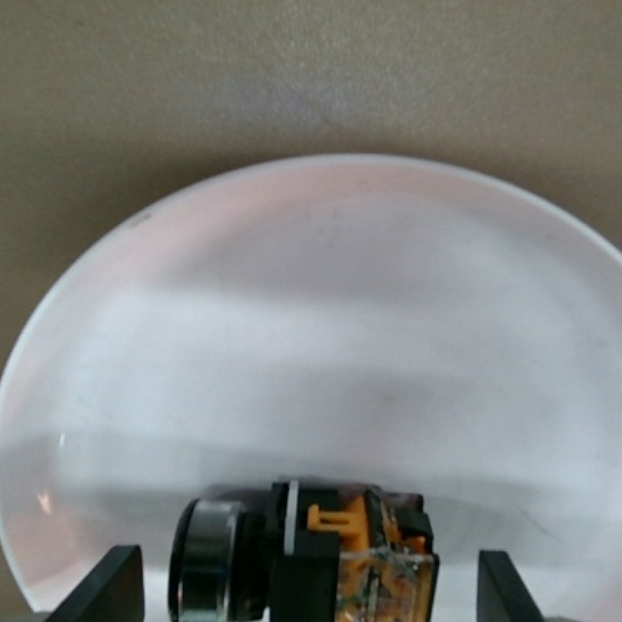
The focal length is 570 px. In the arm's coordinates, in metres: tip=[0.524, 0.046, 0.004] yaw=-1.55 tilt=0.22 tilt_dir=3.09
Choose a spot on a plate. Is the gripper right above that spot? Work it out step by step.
Plate: pixel (397, 323)
Going straight down, the gripper lands at: (315, 563)
Gap right in the image ≈ 0.022 m
Gap up in the image ≈ 0.070 m
Image right, in the arm's axes = (cos(yaw), sin(yaw)) = (cos(-1.55), sin(-1.55)) = (0.021, -1.000)
Image up, in the arm's axes = (-sin(yaw), cos(yaw)) = (1.000, 0.021)
Move = gap right × image right + gap up × image up = 0.022 × (0.021, -1.000) + 0.070 × (1.000, 0.021) = (0.070, -0.021) m
Target = tip + move = (0.524, 0.046) + (0.070, -0.021) = (0.594, 0.025) m
Length of the move = √(0.070² + (-0.021)²) = 0.073 m
Lined up (within 0.02 m)? 0.073 ≥ 0.02, so no
